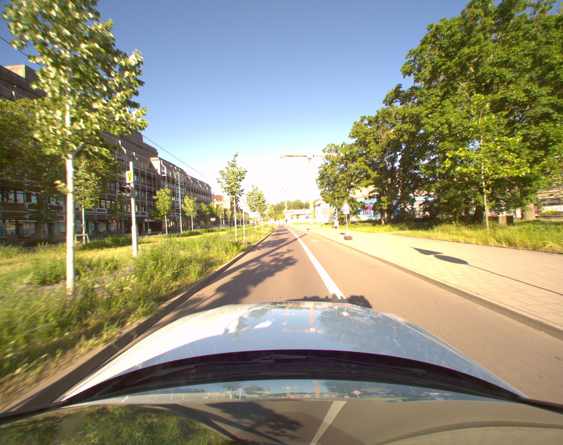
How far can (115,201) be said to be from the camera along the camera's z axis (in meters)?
43.6

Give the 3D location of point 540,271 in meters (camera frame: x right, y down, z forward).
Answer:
(6.07, 1.17, 5.00)

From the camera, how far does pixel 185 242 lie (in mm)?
9266

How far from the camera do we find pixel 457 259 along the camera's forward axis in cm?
683

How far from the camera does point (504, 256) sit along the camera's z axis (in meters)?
6.76

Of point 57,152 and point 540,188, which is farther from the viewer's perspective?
point 540,188

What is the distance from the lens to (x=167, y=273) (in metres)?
5.03

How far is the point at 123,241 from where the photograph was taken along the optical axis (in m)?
15.8

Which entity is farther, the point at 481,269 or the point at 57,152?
the point at 481,269

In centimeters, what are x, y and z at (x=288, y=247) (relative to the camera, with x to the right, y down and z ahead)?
(21, 155, 1253)

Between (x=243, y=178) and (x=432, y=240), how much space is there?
12.6 metres

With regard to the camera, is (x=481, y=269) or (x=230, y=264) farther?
(x=230, y=264)

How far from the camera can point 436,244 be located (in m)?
10.5

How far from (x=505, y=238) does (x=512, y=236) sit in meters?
0.37

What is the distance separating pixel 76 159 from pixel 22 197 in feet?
138

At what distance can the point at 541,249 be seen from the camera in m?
7.49

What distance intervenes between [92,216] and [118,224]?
6.00m

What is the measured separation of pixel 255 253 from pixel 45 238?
106 ft

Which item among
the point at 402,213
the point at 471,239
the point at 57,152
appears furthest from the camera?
the point at 402,213

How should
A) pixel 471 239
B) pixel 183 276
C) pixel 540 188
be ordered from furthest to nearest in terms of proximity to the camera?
pixel 540 188, pixel 471 239, pixel 183 276

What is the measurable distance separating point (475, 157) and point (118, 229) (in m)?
47.4

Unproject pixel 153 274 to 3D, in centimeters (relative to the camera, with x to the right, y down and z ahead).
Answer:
(-311, 123, 497)

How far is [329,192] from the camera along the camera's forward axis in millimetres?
35764
